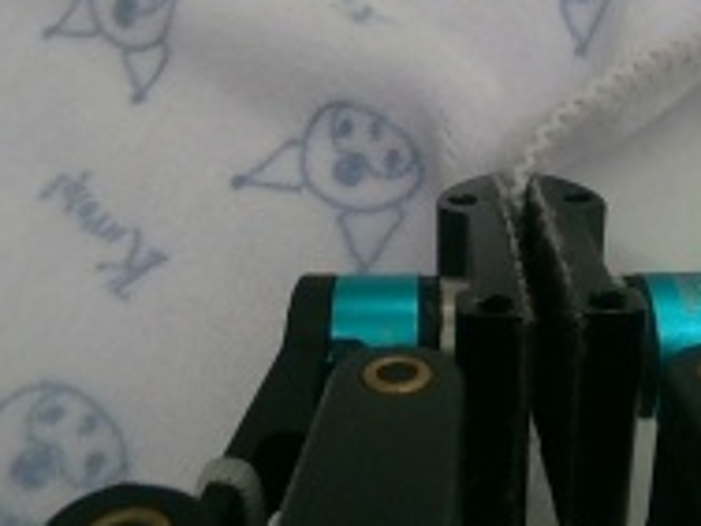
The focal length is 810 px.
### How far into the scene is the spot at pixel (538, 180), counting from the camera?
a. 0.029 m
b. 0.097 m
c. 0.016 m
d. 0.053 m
b

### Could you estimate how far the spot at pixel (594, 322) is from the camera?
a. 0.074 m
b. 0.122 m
a

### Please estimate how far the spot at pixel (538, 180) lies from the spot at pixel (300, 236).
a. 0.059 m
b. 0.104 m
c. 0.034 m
c

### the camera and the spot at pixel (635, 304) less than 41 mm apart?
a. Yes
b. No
b

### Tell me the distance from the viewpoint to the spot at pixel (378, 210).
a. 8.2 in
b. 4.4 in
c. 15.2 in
b

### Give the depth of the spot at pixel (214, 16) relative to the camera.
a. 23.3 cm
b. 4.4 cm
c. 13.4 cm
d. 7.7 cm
c

